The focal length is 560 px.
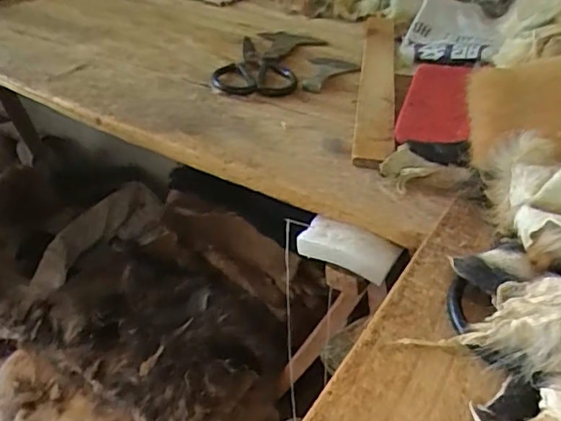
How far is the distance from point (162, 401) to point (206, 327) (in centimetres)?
18.6

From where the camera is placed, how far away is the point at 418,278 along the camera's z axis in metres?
0.412

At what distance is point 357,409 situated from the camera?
1.063ft

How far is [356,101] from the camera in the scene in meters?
0.714

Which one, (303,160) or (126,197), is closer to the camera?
(303,160)

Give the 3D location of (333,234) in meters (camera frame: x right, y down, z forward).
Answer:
(0.051, 0.023, 0.532)

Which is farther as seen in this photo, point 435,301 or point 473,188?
point 473,188

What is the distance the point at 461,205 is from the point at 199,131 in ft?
1.018

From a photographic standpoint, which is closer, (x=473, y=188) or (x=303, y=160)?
(x=473, y=188)

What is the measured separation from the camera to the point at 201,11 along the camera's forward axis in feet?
3.288

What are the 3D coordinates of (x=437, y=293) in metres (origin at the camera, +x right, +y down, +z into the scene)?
(0.114, 0.061, 0.399)

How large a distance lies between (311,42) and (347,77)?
0.434 ft

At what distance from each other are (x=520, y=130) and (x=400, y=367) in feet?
0.744

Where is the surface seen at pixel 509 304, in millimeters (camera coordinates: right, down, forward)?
(145, 60, 347)

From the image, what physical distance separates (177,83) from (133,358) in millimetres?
681

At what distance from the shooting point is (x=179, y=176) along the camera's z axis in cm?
151.1

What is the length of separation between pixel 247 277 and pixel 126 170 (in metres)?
0.697

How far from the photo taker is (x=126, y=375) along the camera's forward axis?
1.180 meters

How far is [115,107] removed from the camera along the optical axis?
673 mm

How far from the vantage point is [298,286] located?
1274 millimetres

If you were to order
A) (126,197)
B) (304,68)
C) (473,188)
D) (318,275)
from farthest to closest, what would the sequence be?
(126,197) → (318,275) → (304,68) → (473,188)

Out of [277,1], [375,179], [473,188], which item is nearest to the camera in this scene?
[473,188]

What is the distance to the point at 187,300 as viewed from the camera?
4.104ft
